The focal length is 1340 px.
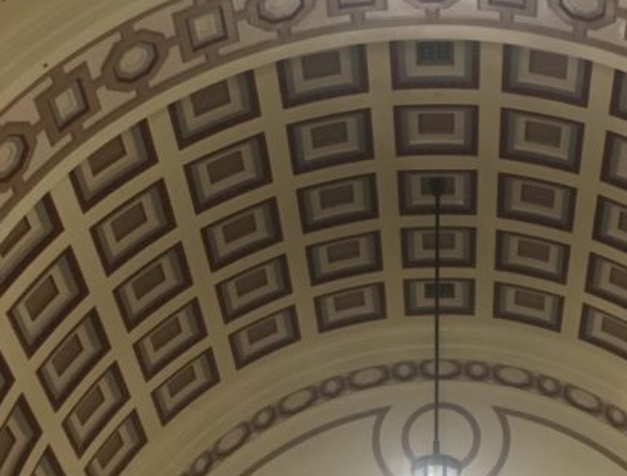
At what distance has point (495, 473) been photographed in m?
12.9

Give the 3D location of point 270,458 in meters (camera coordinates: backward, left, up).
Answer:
(-13.02, 0.40, -2.10)

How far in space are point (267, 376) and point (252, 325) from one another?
726 millimetres

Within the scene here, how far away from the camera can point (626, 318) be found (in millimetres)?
11625

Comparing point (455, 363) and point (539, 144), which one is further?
point (455, 363)

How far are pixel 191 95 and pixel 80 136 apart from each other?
97cm

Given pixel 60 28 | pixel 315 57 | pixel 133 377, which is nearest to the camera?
pixel 60 28

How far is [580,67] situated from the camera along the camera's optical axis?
951 centimetres

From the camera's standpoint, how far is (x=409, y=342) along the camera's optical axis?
12.7 meters

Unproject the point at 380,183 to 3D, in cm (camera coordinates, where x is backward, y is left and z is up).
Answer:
(-1101, -56, 45)

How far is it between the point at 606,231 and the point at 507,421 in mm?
2839

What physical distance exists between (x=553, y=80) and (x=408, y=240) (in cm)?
247

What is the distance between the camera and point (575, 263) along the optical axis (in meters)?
11.4

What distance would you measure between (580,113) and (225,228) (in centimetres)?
306

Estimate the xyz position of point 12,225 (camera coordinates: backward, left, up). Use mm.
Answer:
(-8859, 1936, 90)

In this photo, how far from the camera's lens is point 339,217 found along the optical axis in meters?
11.3

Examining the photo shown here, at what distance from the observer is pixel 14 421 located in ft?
33.7

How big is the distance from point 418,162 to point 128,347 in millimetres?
2831

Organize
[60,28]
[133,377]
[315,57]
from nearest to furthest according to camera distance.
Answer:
[60,28] < [315,57] < [133,377]

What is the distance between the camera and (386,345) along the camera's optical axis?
41.7 feet

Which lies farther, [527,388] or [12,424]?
[527,388]

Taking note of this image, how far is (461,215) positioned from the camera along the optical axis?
11.3m
